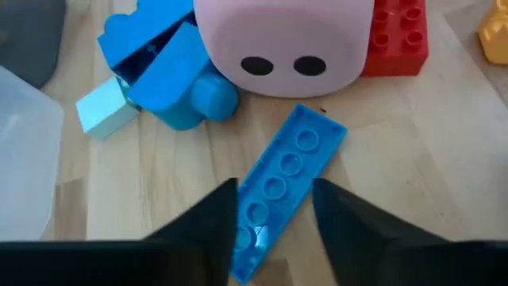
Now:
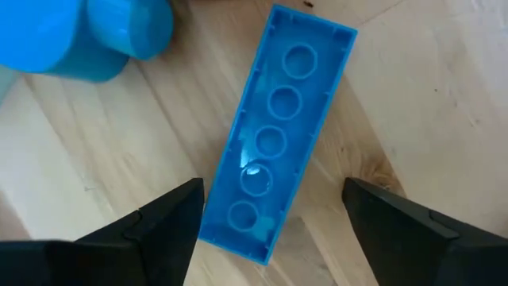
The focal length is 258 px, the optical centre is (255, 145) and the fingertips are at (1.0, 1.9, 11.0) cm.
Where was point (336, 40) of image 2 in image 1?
[333, 132]
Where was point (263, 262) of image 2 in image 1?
[243, 280]
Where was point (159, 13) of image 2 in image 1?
[230, 97]
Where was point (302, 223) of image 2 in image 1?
[286, 264]
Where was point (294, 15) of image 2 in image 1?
[309, 111]
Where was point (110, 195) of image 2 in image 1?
[153, 206]
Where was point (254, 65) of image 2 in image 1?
[277, 136]
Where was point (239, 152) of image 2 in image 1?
[251, 189]
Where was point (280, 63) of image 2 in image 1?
[294, 138]
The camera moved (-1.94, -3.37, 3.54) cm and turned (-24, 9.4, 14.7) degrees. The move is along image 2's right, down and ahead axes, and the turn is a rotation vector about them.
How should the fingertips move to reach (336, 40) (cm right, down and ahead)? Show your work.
In image 1: (333, 132)
Lens distortion: small
Corrected for the turn = (333, 132) rotated by (24, -9.4, -14.7) degrees = (274, 1)
Shift in x = 274 - 336 = -62 px
Pixels from centre = 274 - 255 = 19 px
Depth = (focal length * move right - pixels from centre * move ahead) / shift = (258 * (-1.94) - 19 * 3.54) / (-62) = (-500.52 - 67.26) / (-62) = -567.78 / (-62) = 9.2 cm
Right of the camera = (x - centre x) * depth / focal length = (336 - 255) * 9.2 / 258 = 2.9 cm
Down from the camera = (y - centre y) * depth / focal length = (40 - 145) * 9.2 / 258 = -3.7 cm
Offset = (right, down, depth) - fingertips = (2.9, -3.7, 9.2) - (1.0, 1.9, 11.0) = (1.9, -5.6, -1.8) cm
Between the fingers? no
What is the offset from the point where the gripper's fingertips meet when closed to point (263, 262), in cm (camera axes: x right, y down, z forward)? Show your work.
In image 1: (243, 280)
Lens distortion: small
Corrected for the turn = (243, 280) rotated by (24, -9.4, -14.7) degrees = (222, 167)
Shift in y = 167 - 262 = -95 px
Pixels from centre = 167 - 145 = 22 px
Depth = (focal length * move down - pixels from centre * move ahead) / shift = (258 * (-3.37) - 22 * 3.54) / (-95) = (-869.46 - 77.88) / (-95) = -947.34 / (-95) = 10.0 cm
Right of the camera = (x - centre x) * depth / focal length = (263 - 255) * 10.0 / 258 = 0.3 cm
Down from the camera = (y - centre y) * depth / focal length = (262 - 145) * 10.0 / 258 = 4.5 cm
Offset = (right, down, depth) - fingertips = (0.3, 4.5, 10.0) - (1.0, 1.9, 11.0) = (-0.7, 2.6, -1.0) cm
Between the fingers? no
